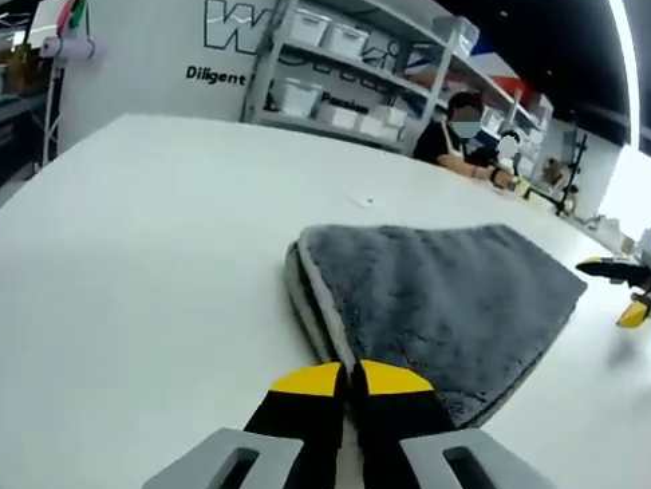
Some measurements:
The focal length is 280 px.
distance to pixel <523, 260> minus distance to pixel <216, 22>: -56 inches
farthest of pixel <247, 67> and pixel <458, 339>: Pixel <247, 67>
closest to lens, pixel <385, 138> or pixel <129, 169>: Pixel <129, 169>
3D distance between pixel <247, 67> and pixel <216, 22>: 21 inches
